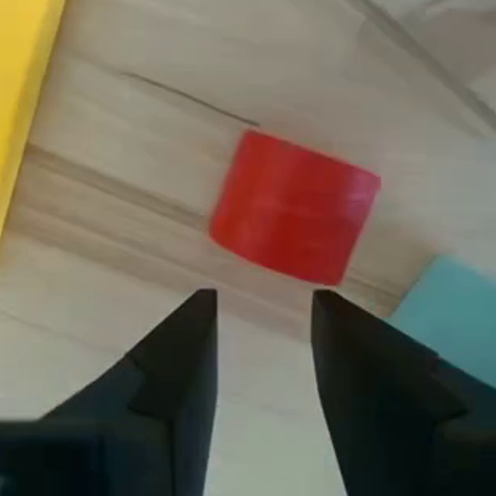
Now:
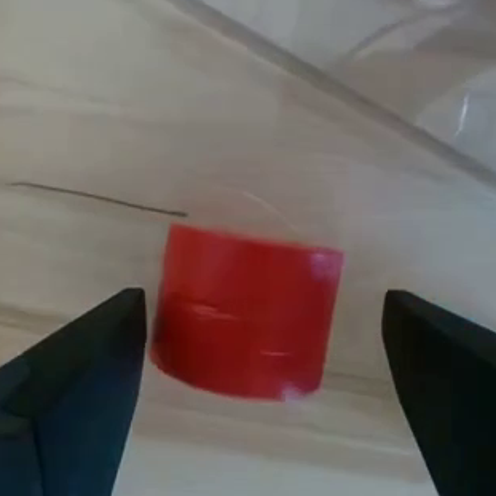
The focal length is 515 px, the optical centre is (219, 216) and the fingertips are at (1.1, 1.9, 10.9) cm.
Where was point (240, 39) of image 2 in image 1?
out of view
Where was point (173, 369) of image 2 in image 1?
[232, 245]
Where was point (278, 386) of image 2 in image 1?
[312, 272]
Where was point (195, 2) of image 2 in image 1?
out of view
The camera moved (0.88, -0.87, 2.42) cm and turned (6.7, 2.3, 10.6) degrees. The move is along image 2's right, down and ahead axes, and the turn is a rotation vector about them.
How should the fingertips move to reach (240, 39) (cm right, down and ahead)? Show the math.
Same point in image 1: out of view, so can't triangulate
Depth ≈ 11.1 cm
Right of the camera = (x - centre x) * depth / focal length = (240 - 219) * 11.1 / 515 = 0.5 cm
Down from the camera = (y - centre y) * depth / focal length = (39 - 216) * 11.1 / 515 = -3.8 cm
From the fingertips = (right, down, depth) - fingertips = (0.5, -3.8, 11.1) - (1.1, 1.9, 10.9) = (-0.6, -5.7, 0.2) cm
Would closing now pinch that exact spot? no
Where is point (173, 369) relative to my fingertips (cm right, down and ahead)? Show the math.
Same point in image 1: (232, 245)
Lens distortion: small
Corrected for the turn = (232, 245) rotated by (-6.7, -2.3, -10.6) degrees = (222, 305)
Parallax in y = 305 - 369 = -64 px
Pixels from centre = 305 - 216 = 89 px
Depth = (focal length * move down - pixels from centre * move ahead) / parallax = (515 * (-0.87) - 89 * 2.42) / (-64) = (-448.05 - 215.38) / (-64) = -663.43 / (-64) = 10.4 cm
Right of the camera = (x - centre x) * depth / focal length = (173 - 219) * 10.4 / 515 = -0.9 cm
Down from the camera = (y - centre y) * depth / focal length = (369 - 216) * 10.4 / 515 = 3.1 cm
From the fingertips = (right, down, depth) - fingertips = (-0.9, 3.1, 10.4) - (1.1, 1.9, 10.9) = (-2.0, 1.2, -0.5) cm
Would closing now pinch that exact spot? yes
